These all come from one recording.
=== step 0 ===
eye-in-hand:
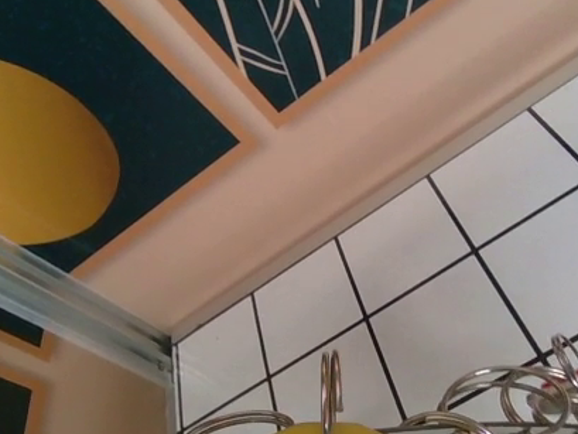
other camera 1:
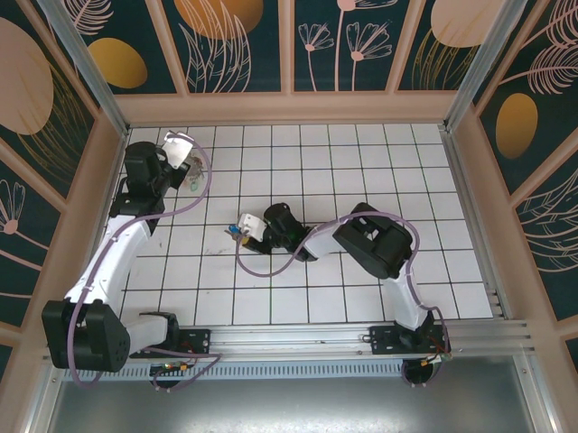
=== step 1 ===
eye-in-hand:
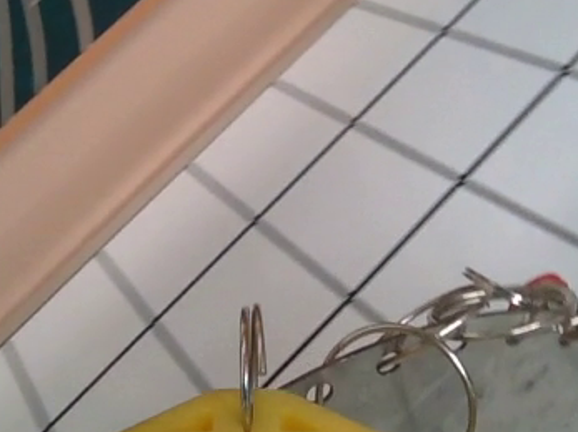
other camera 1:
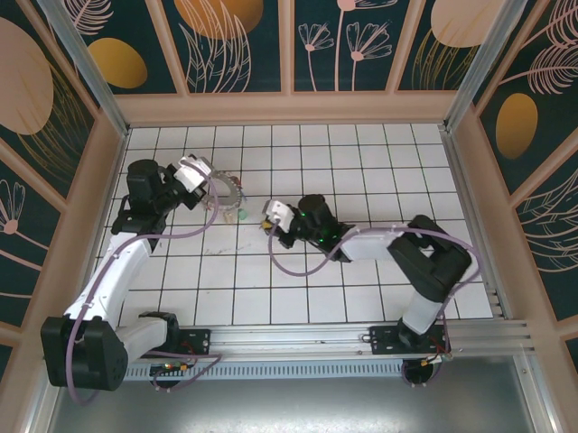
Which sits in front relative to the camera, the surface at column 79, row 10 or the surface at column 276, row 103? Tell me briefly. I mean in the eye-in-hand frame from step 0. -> the surface at column 79, row 10
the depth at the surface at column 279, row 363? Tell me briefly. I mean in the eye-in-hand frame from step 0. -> Looks like 18.5 in.
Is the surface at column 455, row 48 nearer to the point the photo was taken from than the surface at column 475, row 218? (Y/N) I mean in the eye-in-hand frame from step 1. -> N
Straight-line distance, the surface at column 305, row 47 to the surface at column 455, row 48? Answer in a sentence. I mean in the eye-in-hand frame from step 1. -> My estimate is 5.2 in.
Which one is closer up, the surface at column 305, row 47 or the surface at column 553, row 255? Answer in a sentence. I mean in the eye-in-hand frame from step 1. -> The surface at column 553, row 255 is closest.
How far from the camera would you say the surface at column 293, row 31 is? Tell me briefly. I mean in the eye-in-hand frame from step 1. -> Somewhere near 22.7 in.
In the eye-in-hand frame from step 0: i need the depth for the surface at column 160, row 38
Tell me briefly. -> About 16.7 in.
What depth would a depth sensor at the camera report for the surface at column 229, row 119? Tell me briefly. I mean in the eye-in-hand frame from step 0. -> Roughly 18.7 in from the viewpoint.
